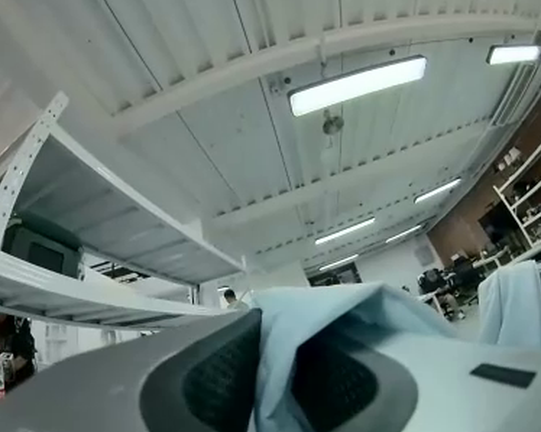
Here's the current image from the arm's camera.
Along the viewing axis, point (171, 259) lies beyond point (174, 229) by 0.37 metres.
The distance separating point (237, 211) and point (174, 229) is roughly 1.99 metres.
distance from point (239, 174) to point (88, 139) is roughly 1.55 metres
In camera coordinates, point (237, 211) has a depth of 3.08 metres.
